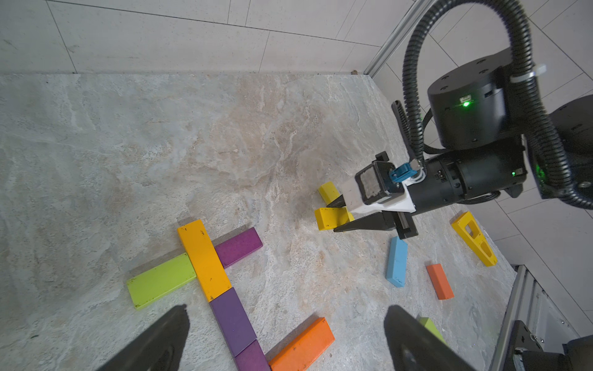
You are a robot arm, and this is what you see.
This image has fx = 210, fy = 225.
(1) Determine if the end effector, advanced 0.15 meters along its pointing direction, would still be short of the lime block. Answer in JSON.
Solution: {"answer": false}
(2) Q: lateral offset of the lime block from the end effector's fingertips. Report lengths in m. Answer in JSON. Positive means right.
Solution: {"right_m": -0.134}
